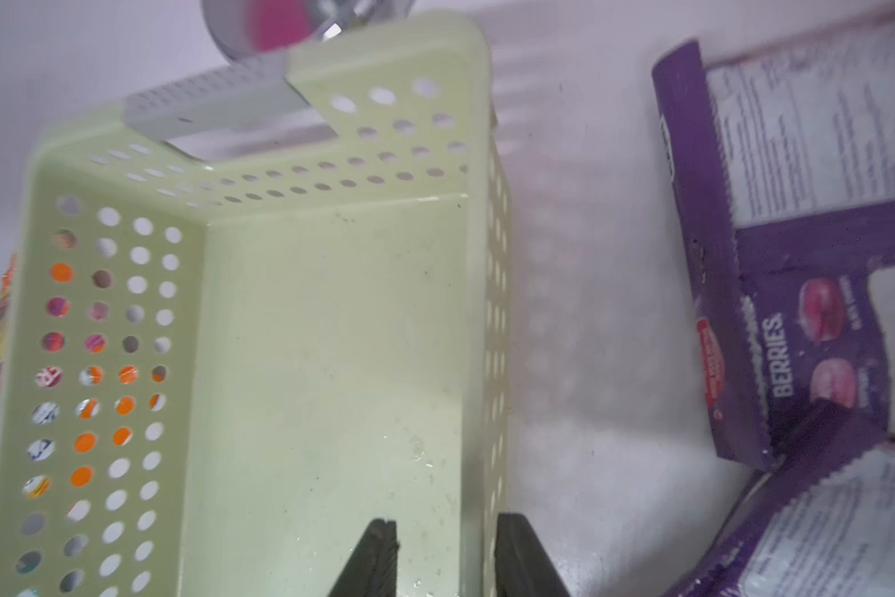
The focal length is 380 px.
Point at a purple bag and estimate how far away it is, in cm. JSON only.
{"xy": [802, 131], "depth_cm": 12.6}
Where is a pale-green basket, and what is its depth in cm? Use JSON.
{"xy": [296, 279], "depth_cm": 20.5}
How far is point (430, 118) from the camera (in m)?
0.129
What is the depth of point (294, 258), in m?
0.206
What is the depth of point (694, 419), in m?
0.143
